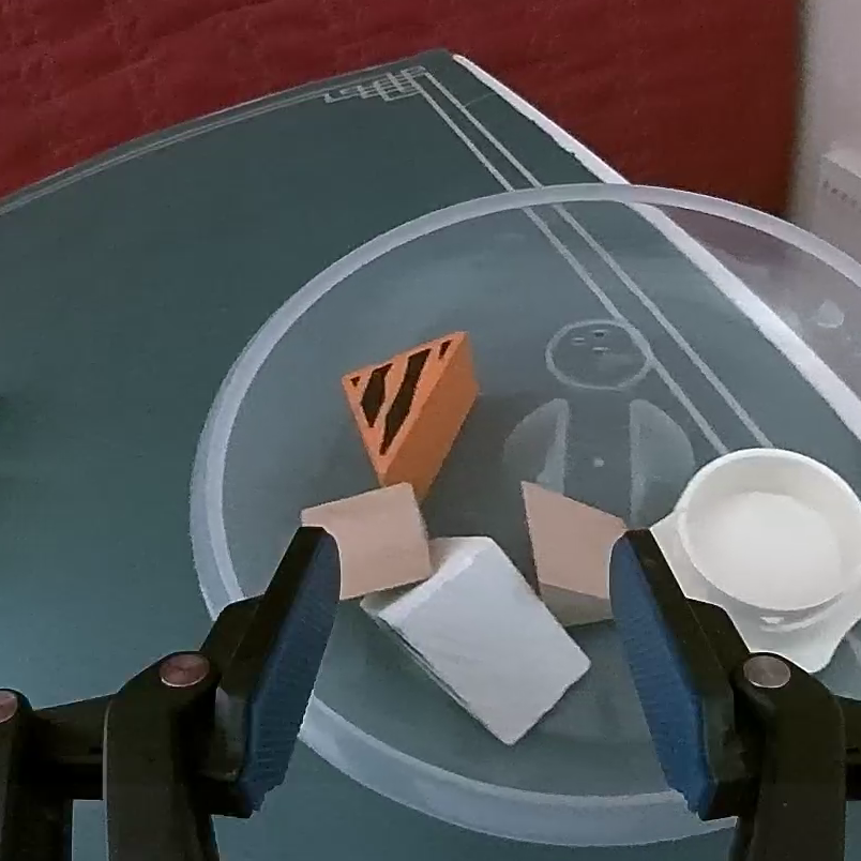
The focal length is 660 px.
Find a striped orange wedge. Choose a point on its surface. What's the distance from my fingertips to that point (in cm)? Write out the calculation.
Where the fingertips would meet: at (475, 553), depth ≈ 12.9 cm
Striped orange wedge: at (410, 411), depth ≈ 17.8 cm
Forward = object depth - fingertip depth = 17.8 - 12.9 = 4.9 cm
Right of the fingertips ≈ -1.7 cm
Down from the fingertips ≈ -2.6 cm
Distance = sqrt(forward^2 + right^2 + down^2) = sqrt(4.9^2 + (-1.7)^2 + (-2.6)^2) = 5.8 cm
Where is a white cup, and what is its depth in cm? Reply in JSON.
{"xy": [774, 534], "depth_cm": 14.5}
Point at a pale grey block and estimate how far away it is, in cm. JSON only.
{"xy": [491, 636], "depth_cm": 13.6}
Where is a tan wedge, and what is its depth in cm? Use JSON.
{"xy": [378, 534], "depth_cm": 15.2}
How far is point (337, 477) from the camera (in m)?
0.201
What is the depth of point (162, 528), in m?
0.199
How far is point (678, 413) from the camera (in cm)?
20.3
